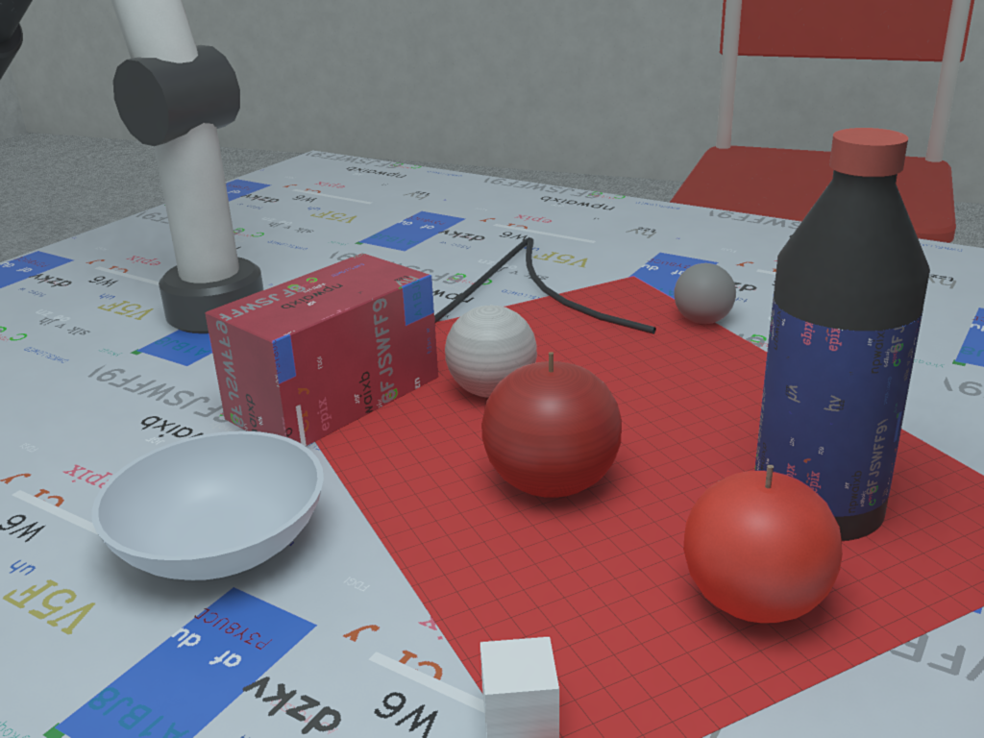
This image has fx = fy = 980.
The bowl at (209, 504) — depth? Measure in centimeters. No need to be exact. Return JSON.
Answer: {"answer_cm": 51}
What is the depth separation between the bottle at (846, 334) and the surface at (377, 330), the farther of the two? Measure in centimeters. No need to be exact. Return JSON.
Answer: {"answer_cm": 16}
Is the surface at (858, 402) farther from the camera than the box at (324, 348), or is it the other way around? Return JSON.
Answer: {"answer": "box at (324, 348)"}
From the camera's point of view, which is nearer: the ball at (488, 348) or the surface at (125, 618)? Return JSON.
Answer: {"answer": "surface at (125, 618)"}
